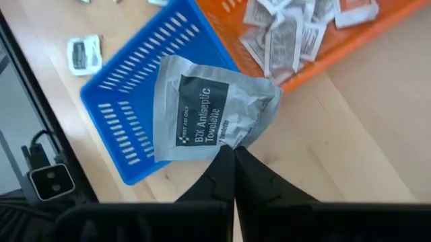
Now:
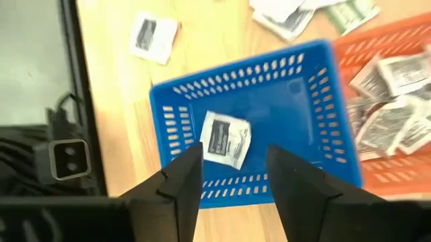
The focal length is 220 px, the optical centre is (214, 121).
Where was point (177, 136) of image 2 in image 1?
[121, 126]
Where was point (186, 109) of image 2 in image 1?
[127, 102]
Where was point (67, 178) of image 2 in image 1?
[53, 198]
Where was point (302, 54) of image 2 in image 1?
[177, 13]
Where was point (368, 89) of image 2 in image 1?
[259, 19]
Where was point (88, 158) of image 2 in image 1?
[71, 178]
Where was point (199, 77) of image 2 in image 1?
[110, 67]
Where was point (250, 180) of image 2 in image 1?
hidden
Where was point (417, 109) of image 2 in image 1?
[296, 17]
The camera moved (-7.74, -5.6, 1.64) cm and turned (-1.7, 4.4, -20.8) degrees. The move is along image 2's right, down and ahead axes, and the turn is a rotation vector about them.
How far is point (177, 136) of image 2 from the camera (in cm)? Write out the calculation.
In image 1: (121, 126)
Lens distortion: small
Without the rotation = (121, 126) rotated by (1.7, -4.4, 20.8) degrees = (106, 82)
Shift in x = 106 - 177 = -71 px
Pixels from centre = 106 - 214 = -108 px
Depth = (focal length * move right - pixels from centre * move ahead) / shift = (220 * (-7.74) - (-108) * 1.64) / (-71) = (-1702.8 - (-177.12)) / (-71) = -1525.68 / (-71) = 21.5 cm
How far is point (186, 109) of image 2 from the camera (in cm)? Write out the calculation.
In image 1: (127, 102)
Lens distortion: small
Without the rotation = (127, 102) rotated by (1.7, -4.4, 20.8) degrees = (121, 61)
Shift in x = 121 - 186 = -65 px
Pixels from centre = 121 - 214 = -93 px
Depth = (focal length * move right - pixels from centre * move ahead) / shift = (220 * (-7.74) - (-93) * 1.64) / (-65) = (-1702.8 - (-152.52)) / (-65) = -1550.28 / (-65) = 23.9 cm
